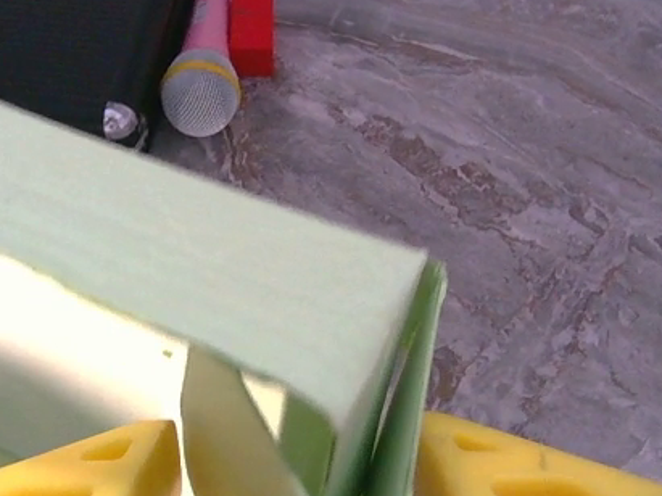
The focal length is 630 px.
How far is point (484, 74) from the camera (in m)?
0.461
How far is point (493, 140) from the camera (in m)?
0.433
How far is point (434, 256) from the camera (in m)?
0.390
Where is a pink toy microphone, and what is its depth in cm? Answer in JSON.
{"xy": [198, 86], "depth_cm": 39.0}
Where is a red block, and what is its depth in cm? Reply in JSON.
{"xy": [248, 2], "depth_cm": 44.9}
